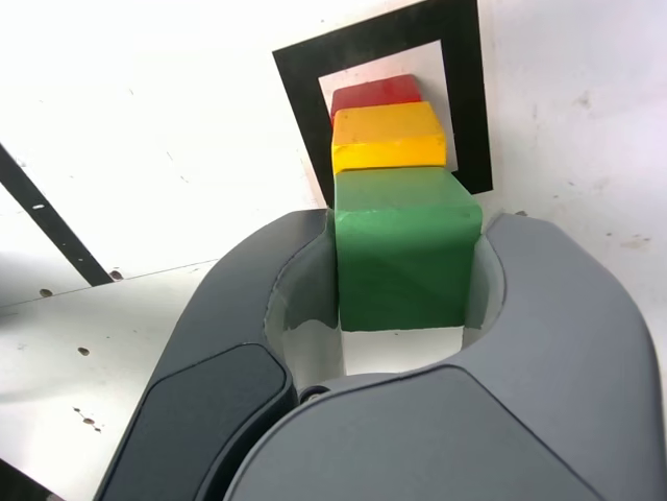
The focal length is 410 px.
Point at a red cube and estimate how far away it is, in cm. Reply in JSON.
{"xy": [373, 95], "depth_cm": 19.5}
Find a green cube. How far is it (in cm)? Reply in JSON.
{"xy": [402, 256], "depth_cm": 10.5}
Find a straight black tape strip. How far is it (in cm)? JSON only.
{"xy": [48, 213], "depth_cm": 26.2}
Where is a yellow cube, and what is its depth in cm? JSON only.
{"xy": [389, 135], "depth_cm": 13.8}
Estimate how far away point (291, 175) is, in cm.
23.9
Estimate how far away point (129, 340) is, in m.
0.336
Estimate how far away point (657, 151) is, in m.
0.219
